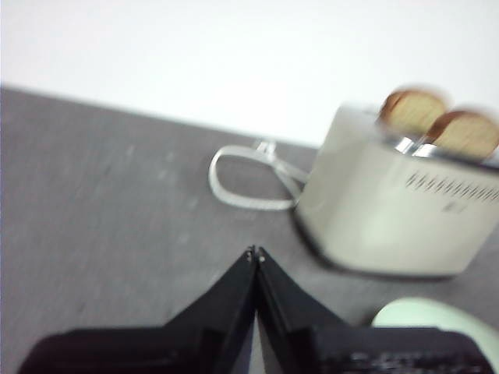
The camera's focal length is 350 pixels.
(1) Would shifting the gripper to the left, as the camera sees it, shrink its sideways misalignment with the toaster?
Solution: no
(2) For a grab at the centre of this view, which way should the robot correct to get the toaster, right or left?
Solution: right
